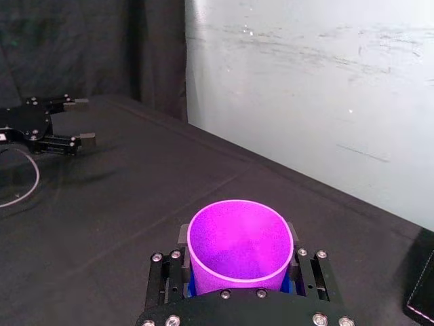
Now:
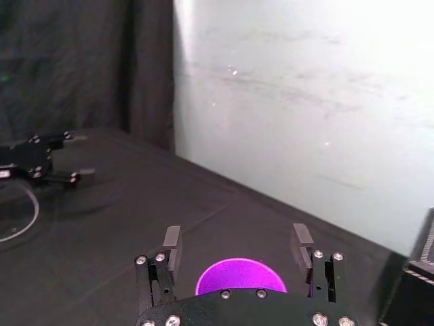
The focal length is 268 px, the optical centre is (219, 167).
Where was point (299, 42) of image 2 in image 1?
out of view
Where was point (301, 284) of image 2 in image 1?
hidden
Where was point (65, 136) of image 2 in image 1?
[65, 98]
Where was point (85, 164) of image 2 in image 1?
[92, 131]
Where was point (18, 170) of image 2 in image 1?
[14, 132]
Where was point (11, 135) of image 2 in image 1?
[20, 102]
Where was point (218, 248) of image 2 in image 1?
hidden
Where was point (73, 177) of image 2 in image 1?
[72, 141]
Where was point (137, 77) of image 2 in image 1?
[147, 41]
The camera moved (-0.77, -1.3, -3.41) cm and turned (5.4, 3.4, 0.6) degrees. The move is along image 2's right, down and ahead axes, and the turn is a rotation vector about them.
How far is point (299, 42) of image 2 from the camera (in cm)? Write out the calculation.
Same point in image 1: out of view, so can't triangulate
Depth by eye ≈ 64.9 cm
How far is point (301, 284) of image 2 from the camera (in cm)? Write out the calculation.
Same point in image 1: hidden, so can't triangulate
Depth by eye ≈ 32.4 cm
